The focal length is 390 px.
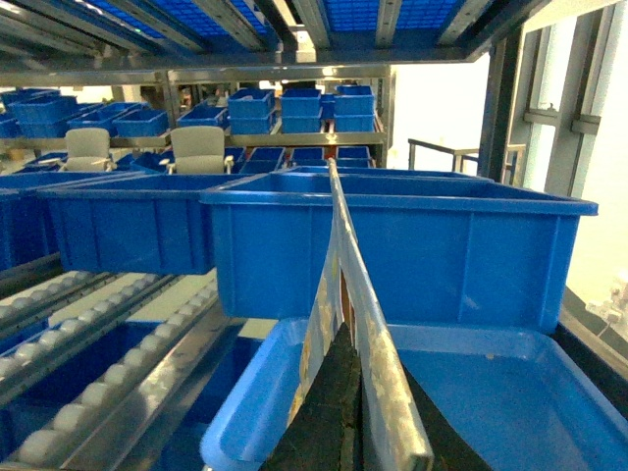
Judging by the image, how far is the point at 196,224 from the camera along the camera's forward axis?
0.740 meters

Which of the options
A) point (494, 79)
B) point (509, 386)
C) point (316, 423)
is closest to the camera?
point (316, 423)

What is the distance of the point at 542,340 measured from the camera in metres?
0.455

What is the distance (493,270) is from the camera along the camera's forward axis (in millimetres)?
466

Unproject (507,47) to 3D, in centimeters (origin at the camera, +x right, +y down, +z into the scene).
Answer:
(38.7, -40.7, 82.1)

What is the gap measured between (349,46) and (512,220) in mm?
693

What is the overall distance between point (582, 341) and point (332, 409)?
49.6 centimetres

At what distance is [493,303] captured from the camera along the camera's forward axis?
47.7cm

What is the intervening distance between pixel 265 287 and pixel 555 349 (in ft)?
1.113

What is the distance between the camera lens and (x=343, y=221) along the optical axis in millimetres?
139

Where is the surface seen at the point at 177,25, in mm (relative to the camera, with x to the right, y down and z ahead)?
(-307, -462, 834)

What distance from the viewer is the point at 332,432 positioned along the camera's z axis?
6.4 centimetres

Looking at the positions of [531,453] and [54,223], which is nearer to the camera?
[531,453]

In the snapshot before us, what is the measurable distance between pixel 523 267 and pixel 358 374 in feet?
1.475

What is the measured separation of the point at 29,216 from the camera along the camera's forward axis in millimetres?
801

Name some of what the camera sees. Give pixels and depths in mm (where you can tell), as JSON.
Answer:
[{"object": "thin printed paper bag", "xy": [339, 246]}, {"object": "shallow blue tray", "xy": [491, 393], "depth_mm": 408}]

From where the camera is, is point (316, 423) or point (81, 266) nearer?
point (316, 423)

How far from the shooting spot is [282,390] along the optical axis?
0.409 metres
